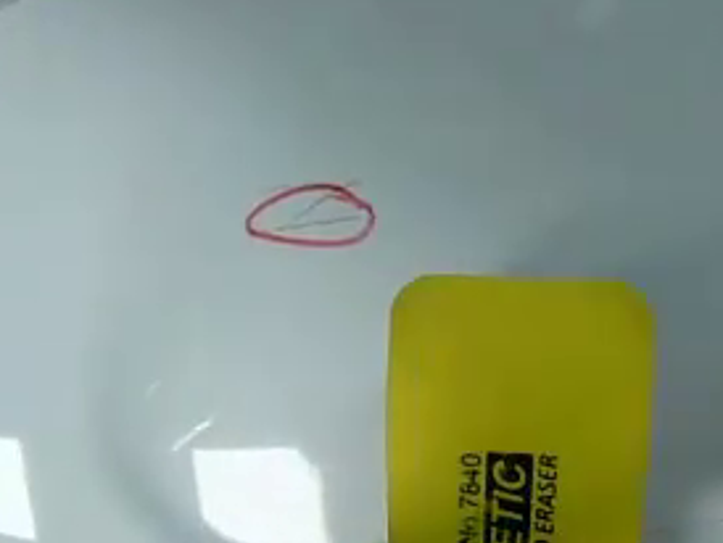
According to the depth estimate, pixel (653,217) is 14.1 cm from the camera.
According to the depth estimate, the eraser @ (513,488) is 8.5 cm from the camera.
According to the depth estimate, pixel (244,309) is 17.2 cm from the camera.
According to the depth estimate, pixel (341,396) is 15.9 cm from the camera.
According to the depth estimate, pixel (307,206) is 17.0 cm from the camera.
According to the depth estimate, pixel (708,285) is 13.4 cm from the camera.
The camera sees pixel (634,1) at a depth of 15.2 cm.
